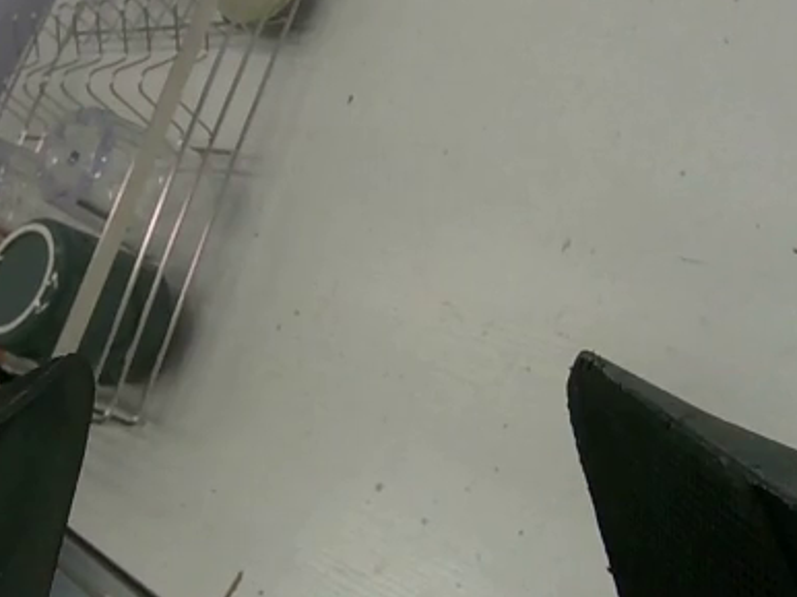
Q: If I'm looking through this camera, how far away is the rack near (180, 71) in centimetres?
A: 49.0
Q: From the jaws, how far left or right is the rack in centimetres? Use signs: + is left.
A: 9.1
